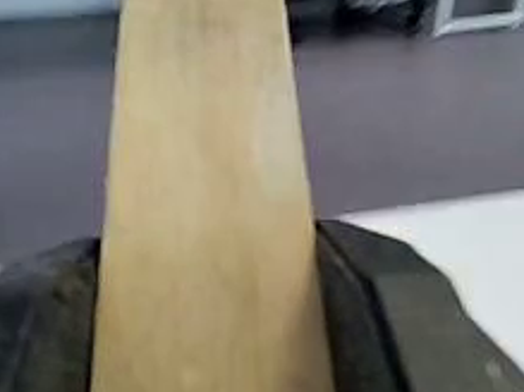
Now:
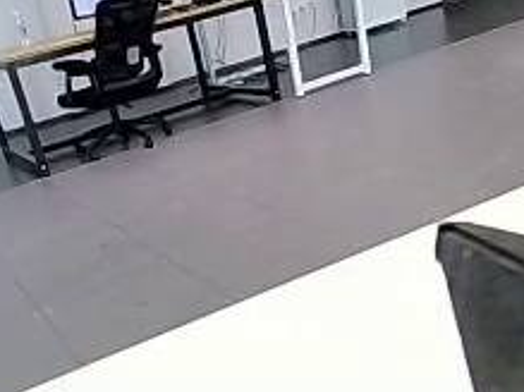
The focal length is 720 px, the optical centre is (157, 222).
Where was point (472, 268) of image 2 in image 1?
on the gripper
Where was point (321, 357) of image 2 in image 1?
out of view
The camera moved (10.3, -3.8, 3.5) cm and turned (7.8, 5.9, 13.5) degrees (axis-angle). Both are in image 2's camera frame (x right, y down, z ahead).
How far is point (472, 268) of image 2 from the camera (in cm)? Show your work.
Same point in image 1: it moves with the camera, so can't triangulate
Depth by eye ≈ 8.8 cm
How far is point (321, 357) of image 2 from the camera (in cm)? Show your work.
Same point in image 1: out of view, so can't triangulate
Depth by eye ≈ 42.9 cm
